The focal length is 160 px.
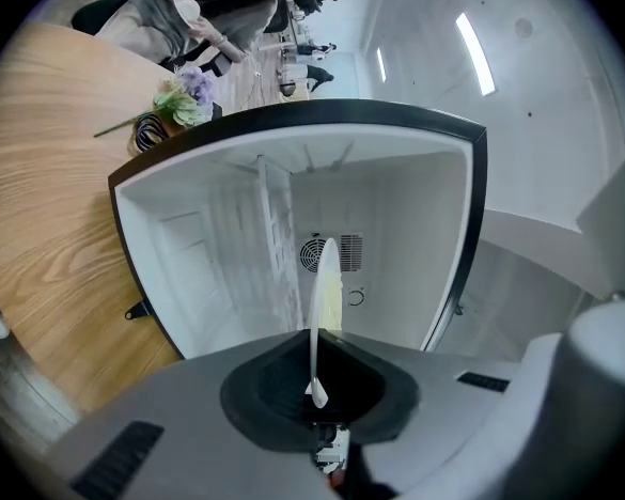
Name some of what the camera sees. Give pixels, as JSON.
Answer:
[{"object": "plate", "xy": [326, 286]}]

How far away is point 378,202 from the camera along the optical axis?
31.2 centimetres

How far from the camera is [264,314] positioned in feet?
1.332

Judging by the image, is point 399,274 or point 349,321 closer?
point 399,274

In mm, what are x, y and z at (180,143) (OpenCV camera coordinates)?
(-123, -100, 109)

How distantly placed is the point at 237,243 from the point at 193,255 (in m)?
0.100

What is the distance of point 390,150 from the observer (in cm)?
13.5

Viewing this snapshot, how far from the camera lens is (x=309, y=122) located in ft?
0.335

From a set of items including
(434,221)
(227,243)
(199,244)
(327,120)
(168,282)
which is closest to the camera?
(327,120)

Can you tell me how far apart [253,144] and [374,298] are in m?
0.384

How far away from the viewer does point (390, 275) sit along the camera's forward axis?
11.16 inches

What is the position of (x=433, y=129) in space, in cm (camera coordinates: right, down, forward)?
(9.8, -9.8, 9.5)

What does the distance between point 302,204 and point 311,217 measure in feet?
0.105

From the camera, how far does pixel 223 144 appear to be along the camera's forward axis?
10.9cm

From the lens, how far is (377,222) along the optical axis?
1.066 ft

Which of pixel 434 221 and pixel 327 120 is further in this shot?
pixel 434 221

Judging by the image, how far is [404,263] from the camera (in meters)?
0.232

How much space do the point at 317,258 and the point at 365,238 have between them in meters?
0.113
